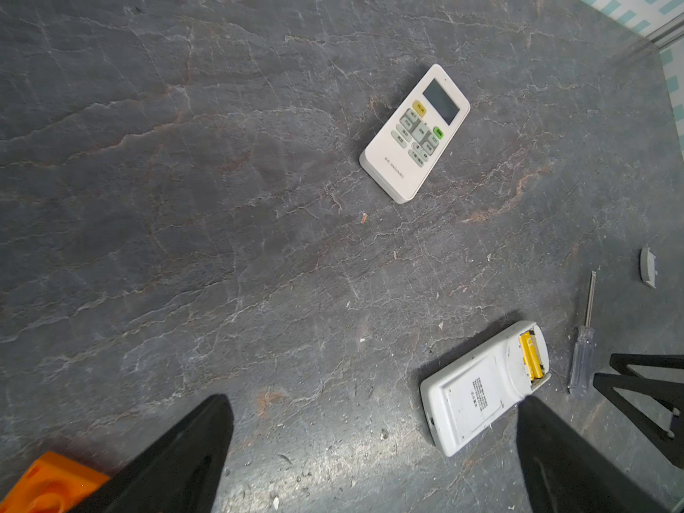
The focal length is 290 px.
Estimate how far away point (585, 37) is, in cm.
45.4
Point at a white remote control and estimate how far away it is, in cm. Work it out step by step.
Location: (406, 147)
Endpoints: (392, 114), (442, 153)
Span in pixels = sqrt((442 - 392)^2 + (153 - 114)^2) = 63 px
Real span: about 5.5 cm
Distance from the camera = focal length * real span / span in pixels = 290 * 5.5 / 63 = 25.3 cm
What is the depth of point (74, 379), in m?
0.150
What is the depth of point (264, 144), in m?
0.210
